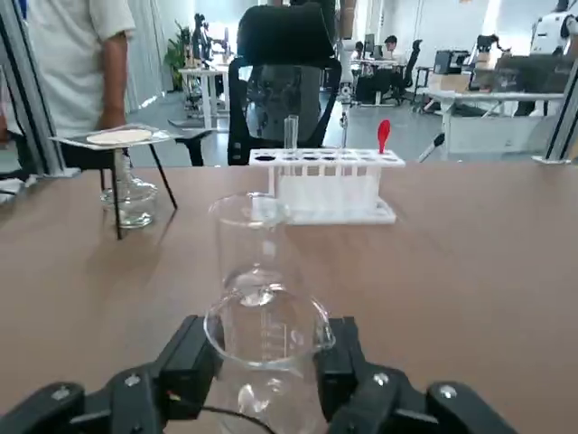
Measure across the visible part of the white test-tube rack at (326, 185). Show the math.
Physical size ≈ 11.6 cm
Opposite edges: (327, 148), (328, 223)
Apparent size = √((328 - 327)² + (223 - 148)²) = 75 px
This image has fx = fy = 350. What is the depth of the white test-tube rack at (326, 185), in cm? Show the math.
Distance from the camera = focal length × physical size / apparent size = 350 × 11.6 / 75 = 54.1 cm
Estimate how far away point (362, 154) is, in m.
0.536
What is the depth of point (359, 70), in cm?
515.4
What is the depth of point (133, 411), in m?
0.085
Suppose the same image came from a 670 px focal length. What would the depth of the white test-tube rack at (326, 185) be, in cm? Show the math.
Distance from the camera = focal length × physical size / apparent size = 670 × 11.6 / 75 = 103.6 cm
